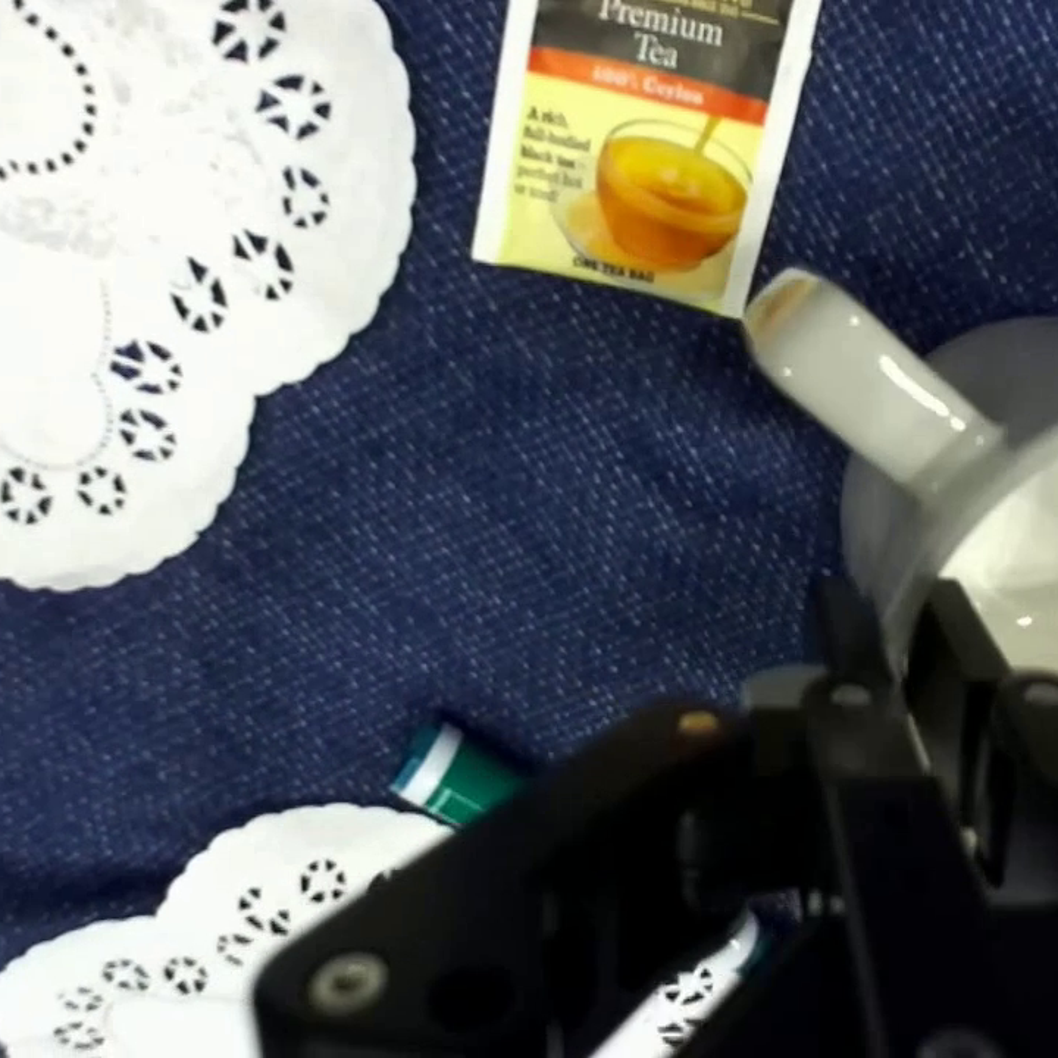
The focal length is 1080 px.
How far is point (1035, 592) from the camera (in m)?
0.23
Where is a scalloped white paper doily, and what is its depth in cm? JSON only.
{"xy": [80, 188], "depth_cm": 21.5}
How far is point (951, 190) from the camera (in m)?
0.22
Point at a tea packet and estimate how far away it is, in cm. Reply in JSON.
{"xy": [648, 85], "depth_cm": 21.0}
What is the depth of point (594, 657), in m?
0.26
